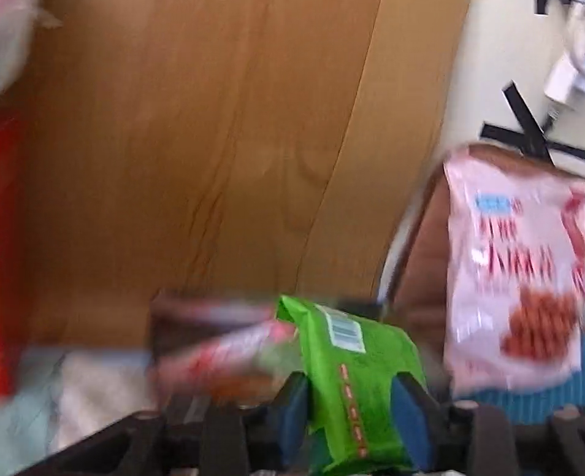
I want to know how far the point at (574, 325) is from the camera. That's 0.424 m.
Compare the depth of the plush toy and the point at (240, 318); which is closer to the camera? I can't find the plush toy in this picture.
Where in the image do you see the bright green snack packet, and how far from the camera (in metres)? (357, 383), 0.151 m
